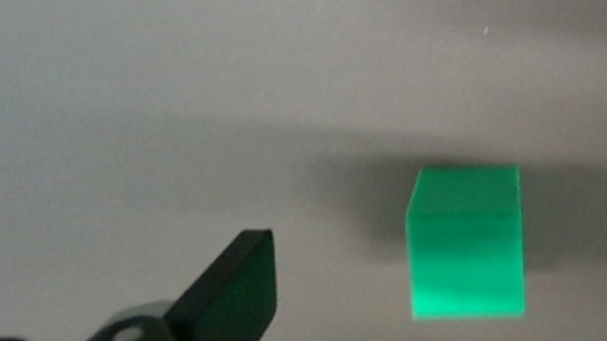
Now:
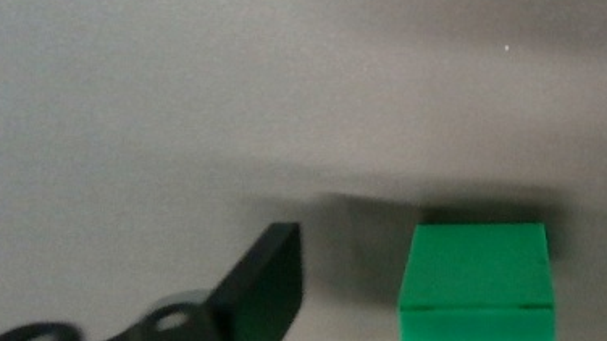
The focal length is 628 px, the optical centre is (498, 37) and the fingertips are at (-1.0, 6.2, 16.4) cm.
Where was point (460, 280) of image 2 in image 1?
[452, 203]
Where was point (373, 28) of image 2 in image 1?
[386, 18]
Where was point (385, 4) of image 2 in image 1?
out of view
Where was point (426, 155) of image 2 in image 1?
[428, 117]
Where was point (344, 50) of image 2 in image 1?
[363, 35]
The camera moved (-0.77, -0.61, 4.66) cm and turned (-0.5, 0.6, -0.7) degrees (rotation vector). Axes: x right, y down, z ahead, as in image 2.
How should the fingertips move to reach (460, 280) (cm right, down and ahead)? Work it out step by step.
In image 1: (452, 203)
Lens distortion: small
With the camera's turn undone = (452, 203) rotated by (0.5, -0.6, 0.7) degrees = (444, 197)
Disparity in y = 197 - 280 = -83 px
Pixels from centre = 197 - 37 = 160 px
Depth = (focal length * move down - pixels from centre * move ahead) / disparity = (628 * (-0.61) - 160 * 4.66) / (-83) = (-383.08 - 745.6) / (-83) = -1128.68 / (-83) = 13.6 cm
Right of the camera = (x - centre x) * depth / focal length = (460 - 498) * 13.6 / 628 = -0.8 cm
Down from the camera = (y - centre y) * depth / focal length = (280 - 37) * 13.6 / 628 = 5.3 cm
From the fingertips = (right, down, depth) - fingertips = (-0.8, 5.3, 13.6) - (-1.0, 6.2, 16.4) = (0.2, -0.9, -2.8) cm
Between the fingers? maybe
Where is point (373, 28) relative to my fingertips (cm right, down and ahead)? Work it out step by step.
In image 1: (386, 18)
Lens distortion: small
With the camera's turn undone = (386, 18) rotated by (0.5, -0.6, 0.7) degrees = (379, 11)
Disparity in y = 11 - 28 = -17 px
Pixels from centre = 11 - 37 = -26 px
Depth = (focal length * move down - pixels from centre * move ahead) / disparity = (628 * (-0.61) - (-26) * 4.66) / (-17) = (-383.08 - (-121.16)) / (-17) = -261.92 / (-17) = 15.4 cm
Right of the camera = (x - centre x) * depth / focal length = (373 - 498) * 15.4 / 628 = -3.1 cm
Down from the camera = (y - centre y) * depth / focal length = (28 - 37) * 15.4 / 628 = -0.2 cm
From the fingertips = (right, down, depth) - fingertips = (-3.1, -0.2, 15.4) - (-1.0, 6.2, 16.4) = (-2.1, -6.4, -1.0) cm
Between the fingers? no
